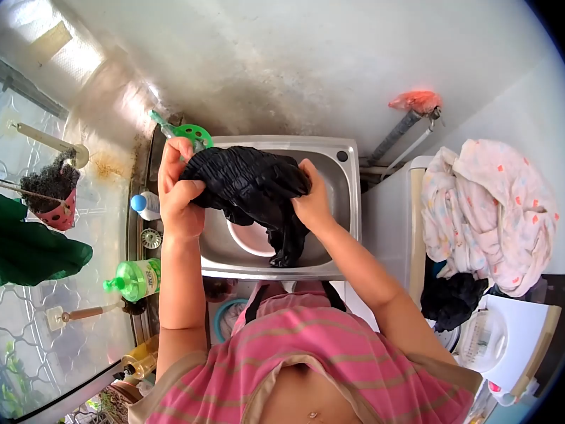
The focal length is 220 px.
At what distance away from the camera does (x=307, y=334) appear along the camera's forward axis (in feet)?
0.903

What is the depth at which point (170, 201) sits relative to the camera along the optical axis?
0.655 ft

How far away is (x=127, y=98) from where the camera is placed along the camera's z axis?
0.450 metres

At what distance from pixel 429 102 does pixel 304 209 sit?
62.7 cm

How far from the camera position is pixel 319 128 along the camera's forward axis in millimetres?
920

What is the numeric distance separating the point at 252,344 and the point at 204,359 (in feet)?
0.245

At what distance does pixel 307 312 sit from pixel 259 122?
0.781 metres

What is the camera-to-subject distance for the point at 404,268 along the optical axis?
54.4 cm

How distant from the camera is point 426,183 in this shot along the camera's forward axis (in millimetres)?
489

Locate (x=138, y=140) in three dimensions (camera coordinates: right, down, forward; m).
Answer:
(-0.478, -0.240, 0.586)

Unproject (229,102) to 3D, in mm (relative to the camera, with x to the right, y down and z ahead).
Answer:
(-186, -396, 703)

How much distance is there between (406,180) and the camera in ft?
1.903

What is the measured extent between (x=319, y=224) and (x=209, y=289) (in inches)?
42.19

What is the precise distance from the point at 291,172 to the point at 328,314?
0.754 ft

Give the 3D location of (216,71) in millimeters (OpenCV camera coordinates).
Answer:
(-187, -420, 530)

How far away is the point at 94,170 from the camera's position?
42.5 cm

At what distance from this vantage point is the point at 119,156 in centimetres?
52.2

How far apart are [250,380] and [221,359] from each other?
6.9 centimetres
